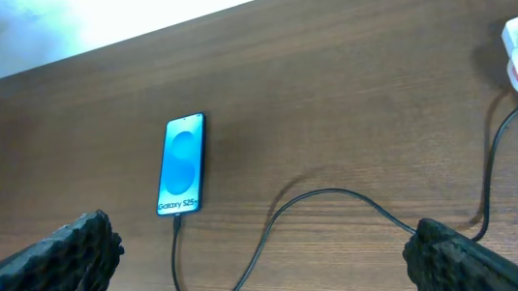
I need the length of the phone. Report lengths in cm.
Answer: It comes to about 15.5 cm.
